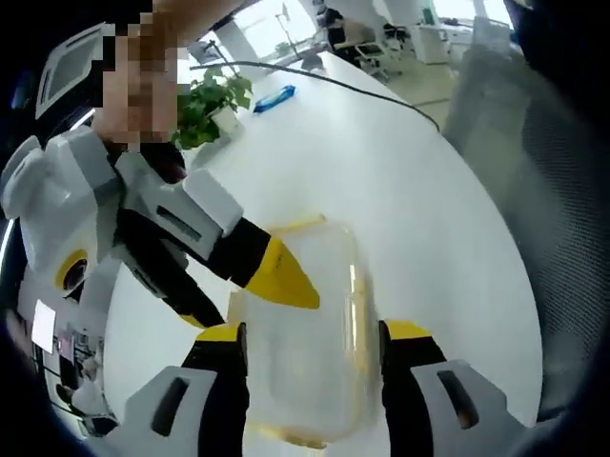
the white table @ (400, 181) depth estimate	0.25 m.
camera-to-potted plant distance	0.50 m.
